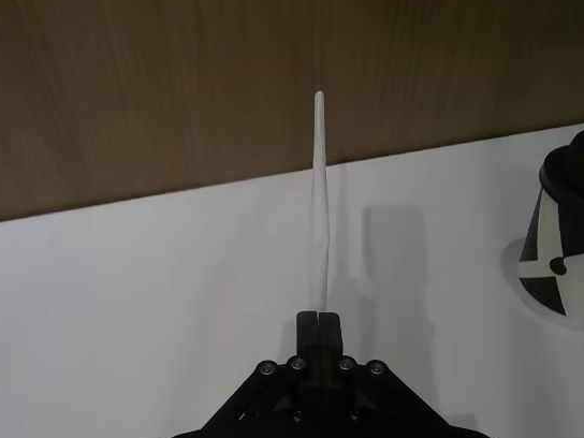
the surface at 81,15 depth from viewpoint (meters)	0.297
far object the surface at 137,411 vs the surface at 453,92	surface at 453,92
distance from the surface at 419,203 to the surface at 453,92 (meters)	0.136
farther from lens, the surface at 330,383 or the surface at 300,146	surface at 300,146
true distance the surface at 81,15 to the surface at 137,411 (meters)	0.263
